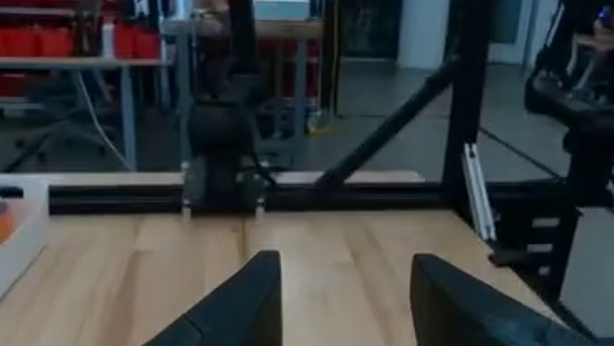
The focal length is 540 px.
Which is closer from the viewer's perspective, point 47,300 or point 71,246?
point 47,300

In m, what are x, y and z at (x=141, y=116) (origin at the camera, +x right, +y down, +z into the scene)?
(-1.274, -0.434, 4.178)

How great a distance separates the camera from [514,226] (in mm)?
879

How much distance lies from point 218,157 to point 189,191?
0.07 metres

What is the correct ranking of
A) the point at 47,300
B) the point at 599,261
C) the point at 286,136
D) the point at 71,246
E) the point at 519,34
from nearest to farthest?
the point at 47,300, the point at 71,246, the point at 599,261, the point at 286,136, the point at 519,34

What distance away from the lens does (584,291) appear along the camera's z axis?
7.652 feet

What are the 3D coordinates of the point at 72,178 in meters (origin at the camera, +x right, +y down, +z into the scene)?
(-0.393, 0.009, 0.907)

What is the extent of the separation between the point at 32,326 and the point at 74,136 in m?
3.62

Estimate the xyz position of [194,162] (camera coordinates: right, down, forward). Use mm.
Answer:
(-172, -15, 831)

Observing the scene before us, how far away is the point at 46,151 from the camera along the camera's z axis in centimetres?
369.7

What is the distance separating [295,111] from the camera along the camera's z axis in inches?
142.15

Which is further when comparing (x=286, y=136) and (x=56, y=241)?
(x=286, y=136)

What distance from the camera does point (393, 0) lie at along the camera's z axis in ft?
17.61

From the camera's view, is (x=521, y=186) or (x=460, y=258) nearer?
(x=460, y=258)

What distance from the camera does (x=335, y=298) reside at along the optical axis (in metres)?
0.60

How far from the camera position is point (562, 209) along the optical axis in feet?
2.92

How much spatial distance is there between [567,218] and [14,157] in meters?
3.56

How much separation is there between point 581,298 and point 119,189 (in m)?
2.10

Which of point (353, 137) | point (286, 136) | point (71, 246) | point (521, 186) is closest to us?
point (71, 246)

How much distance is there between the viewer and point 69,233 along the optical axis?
72.8 cm

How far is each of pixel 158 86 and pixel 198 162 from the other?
11.417ft

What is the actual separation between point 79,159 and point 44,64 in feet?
3.06

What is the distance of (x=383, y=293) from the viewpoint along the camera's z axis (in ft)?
2.01
